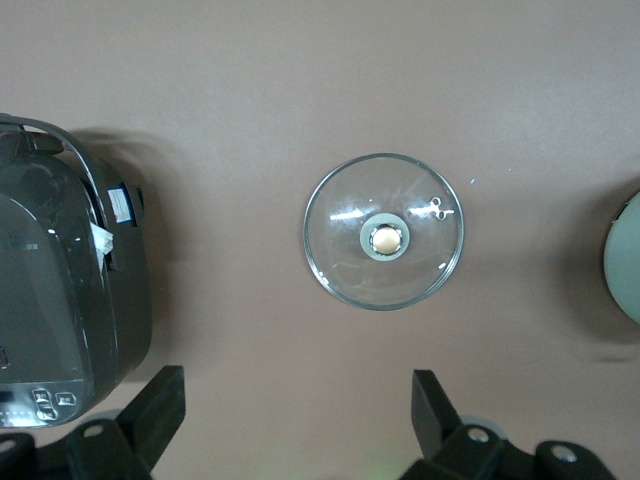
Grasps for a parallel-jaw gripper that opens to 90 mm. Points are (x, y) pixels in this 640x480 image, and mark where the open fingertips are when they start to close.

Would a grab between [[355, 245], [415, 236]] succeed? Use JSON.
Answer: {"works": true}

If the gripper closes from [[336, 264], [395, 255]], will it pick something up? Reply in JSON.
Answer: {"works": false, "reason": "finger_hits_object"}

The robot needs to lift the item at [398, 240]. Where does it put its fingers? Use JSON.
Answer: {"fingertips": [[384, 208], [385, 265]]}

